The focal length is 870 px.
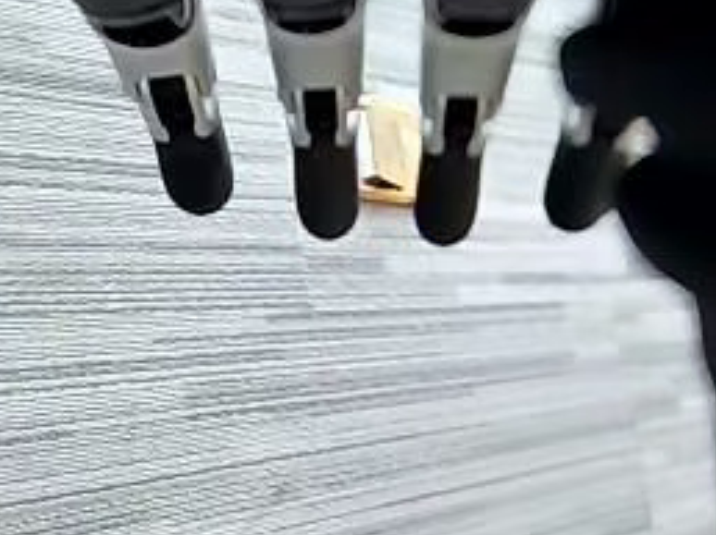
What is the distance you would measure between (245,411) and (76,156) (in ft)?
0.712

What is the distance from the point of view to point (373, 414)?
737 mm

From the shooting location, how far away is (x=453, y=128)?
0.166 metres

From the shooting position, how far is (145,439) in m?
0.627

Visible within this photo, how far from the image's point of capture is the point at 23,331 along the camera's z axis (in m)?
0.597

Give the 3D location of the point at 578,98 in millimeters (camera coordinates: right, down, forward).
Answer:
(18, -14, 71)

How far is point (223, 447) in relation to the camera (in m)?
0.659

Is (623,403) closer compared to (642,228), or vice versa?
(642,228)

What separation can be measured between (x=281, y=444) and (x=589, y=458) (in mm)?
360

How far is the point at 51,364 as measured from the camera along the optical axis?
0.601 metres

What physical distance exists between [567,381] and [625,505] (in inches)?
6.22

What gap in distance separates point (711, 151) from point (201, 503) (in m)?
0.625

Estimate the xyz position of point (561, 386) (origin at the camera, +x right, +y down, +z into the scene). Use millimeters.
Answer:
(210, 123, 870)

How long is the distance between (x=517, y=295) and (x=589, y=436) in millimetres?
173

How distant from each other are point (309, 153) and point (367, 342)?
0.577 metres

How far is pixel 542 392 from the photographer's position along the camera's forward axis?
853 mm

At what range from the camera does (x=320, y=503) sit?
692 mm

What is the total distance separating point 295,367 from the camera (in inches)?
27.78

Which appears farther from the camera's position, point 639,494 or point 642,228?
point 639,494

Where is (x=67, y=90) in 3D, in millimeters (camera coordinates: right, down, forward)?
(-197, -120, 648)
